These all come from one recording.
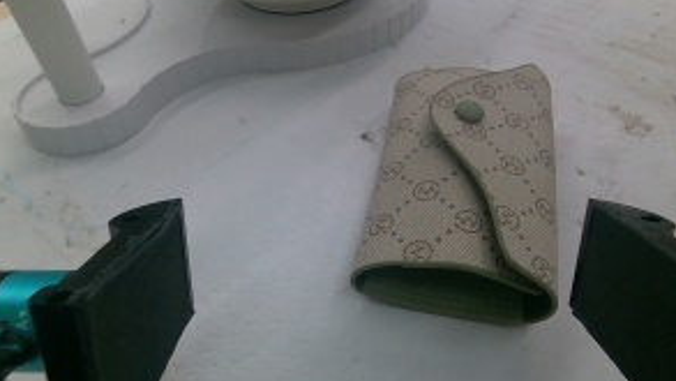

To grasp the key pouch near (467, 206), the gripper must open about 59 mm.
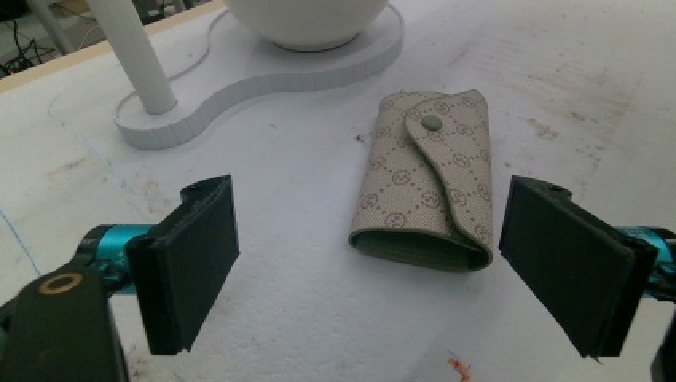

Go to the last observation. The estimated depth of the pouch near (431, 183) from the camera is 155 mm.
